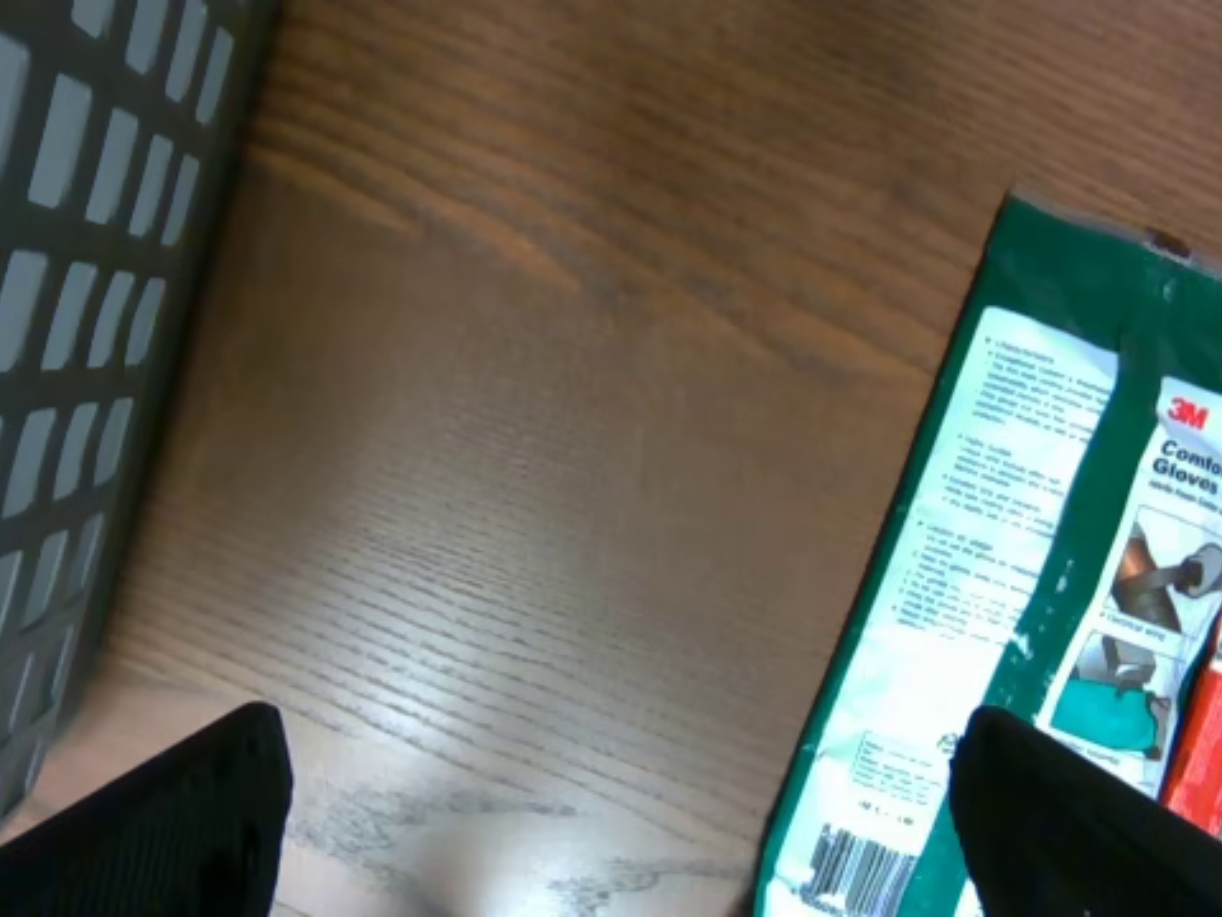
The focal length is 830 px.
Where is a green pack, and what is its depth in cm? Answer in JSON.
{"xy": [1108, 436], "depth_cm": 29.0}
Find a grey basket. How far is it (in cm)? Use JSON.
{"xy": [16, 126], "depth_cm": 15.2}
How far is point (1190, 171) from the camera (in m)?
0.296
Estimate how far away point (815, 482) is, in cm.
30.1
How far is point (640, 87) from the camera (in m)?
0.286
